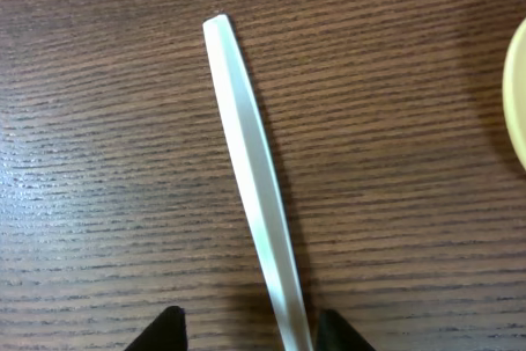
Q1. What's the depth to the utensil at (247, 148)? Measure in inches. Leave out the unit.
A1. 4.2

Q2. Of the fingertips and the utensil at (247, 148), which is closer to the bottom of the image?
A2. The fingertips

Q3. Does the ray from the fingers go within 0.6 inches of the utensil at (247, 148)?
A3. No

